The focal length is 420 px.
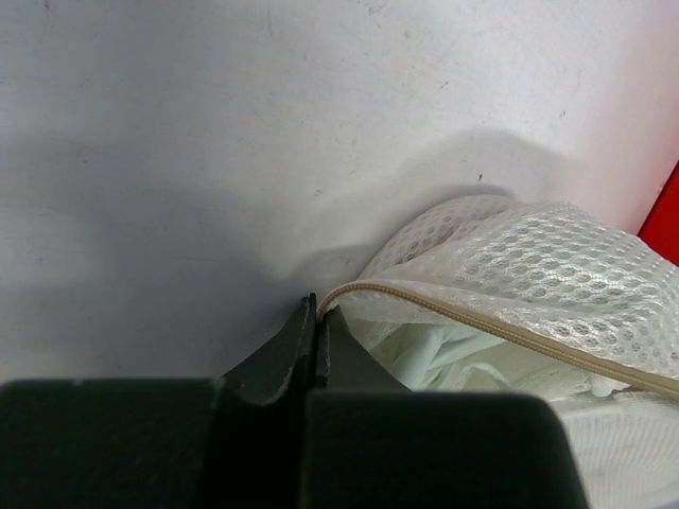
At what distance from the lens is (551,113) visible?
0.197 meters

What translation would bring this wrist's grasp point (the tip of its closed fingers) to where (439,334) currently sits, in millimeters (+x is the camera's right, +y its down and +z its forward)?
(47, 13, 17)

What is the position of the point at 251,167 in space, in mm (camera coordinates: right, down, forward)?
(-24, -25, 114)

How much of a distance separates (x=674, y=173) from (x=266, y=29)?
40.6 centimetres

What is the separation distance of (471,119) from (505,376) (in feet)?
0.382

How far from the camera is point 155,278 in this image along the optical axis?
0.364 feet

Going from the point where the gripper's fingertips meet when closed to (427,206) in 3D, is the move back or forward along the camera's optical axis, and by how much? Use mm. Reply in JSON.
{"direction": "forward", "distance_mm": 20}

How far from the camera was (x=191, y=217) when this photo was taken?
110 millimetres

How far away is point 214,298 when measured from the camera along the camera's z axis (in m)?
0.126

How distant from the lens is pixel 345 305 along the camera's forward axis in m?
0.144

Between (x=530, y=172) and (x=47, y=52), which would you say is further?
(x=530, y=172)

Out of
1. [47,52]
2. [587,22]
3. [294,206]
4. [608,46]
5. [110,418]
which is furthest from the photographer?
[608,46]

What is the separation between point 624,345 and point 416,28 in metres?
0.119

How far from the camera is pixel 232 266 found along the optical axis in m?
0.124

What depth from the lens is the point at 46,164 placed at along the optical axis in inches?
3.35

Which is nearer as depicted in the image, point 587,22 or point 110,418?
point 110,418

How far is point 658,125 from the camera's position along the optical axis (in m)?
0.291

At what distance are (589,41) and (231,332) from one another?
0.203m

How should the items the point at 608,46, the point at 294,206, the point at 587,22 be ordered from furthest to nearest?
the point at 608,46, the point at 587,22, the point at 294,206

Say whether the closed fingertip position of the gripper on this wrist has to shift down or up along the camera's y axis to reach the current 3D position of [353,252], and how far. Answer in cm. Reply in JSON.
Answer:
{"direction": "up", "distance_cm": 1.9}

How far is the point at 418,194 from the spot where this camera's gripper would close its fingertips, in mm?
58

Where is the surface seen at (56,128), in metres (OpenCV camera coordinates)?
(-0.057, -0.026, 0.083)

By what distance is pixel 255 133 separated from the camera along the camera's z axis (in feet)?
0.361

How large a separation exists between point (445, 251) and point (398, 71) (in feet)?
0.203

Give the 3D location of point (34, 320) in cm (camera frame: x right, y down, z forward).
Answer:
(-7.2, 1.5, 9.7)

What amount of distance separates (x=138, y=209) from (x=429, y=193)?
0.109m

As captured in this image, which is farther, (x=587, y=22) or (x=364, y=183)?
(x=587, y=22)
